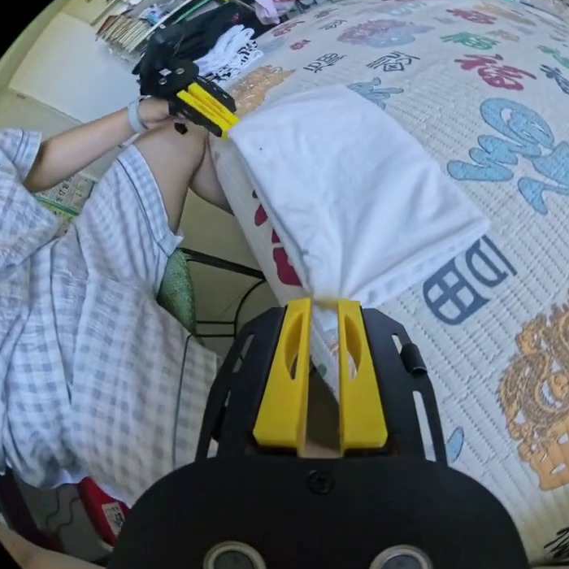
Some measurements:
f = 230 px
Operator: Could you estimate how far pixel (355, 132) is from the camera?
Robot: 195 mm
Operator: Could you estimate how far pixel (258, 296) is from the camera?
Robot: 844 mm
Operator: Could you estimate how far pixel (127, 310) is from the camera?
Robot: 227 mm
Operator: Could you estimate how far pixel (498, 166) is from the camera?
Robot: 128 mm
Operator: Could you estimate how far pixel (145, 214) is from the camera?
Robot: 323 mm
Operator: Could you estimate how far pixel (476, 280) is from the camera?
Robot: 130 mm
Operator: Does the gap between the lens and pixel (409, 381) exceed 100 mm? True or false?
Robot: false
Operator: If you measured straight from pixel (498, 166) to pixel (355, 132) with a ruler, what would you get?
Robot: 141 mm
